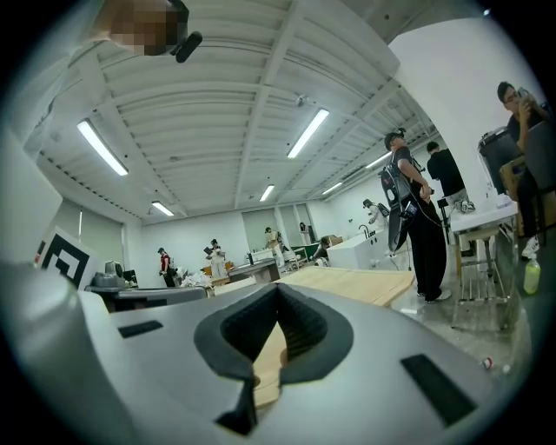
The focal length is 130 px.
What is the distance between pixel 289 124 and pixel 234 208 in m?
3.252

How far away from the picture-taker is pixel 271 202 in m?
4.957

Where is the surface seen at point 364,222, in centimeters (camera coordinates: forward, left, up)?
(427.8, -320.4, -3.8)

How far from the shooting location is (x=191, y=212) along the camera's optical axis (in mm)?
4171

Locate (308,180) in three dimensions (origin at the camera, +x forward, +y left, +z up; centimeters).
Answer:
(453.9, -115.9, 146.4)

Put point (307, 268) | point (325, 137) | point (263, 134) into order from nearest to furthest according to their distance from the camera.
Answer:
point (307, 268), point (263, 134), point (325, 137)

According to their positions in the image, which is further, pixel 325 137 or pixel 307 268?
pixel 325 137

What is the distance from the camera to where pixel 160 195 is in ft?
9.270

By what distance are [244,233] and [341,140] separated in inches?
157.98

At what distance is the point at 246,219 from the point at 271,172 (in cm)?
196.5

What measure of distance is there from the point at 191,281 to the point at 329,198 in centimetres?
510.5

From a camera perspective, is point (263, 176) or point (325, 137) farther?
point (263, 176)

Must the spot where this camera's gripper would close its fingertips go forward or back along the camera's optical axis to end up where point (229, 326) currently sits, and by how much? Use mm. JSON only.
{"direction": "back", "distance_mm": 51}

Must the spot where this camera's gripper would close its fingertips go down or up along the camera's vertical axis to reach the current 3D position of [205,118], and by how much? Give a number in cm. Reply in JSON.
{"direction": "up", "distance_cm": 150.6}

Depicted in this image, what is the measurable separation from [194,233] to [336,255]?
4355 mm

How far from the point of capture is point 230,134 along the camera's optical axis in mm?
1896

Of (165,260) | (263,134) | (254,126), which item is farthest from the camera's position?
(165,260)

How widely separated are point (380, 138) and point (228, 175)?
4.295 m

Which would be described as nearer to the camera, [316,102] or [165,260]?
[316,102]

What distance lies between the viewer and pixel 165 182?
7.974 feet

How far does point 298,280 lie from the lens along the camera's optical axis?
778mm

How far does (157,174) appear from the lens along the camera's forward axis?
6.848 feet

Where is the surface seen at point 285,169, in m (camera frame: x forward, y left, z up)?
(3.587, -0.250, 1.453)

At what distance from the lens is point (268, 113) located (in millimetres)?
1686

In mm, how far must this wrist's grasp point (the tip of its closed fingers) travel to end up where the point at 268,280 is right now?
2462

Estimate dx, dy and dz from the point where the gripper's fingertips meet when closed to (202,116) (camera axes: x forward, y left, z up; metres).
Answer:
(1.299, 1.021, 1.506)

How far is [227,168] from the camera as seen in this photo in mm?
2777
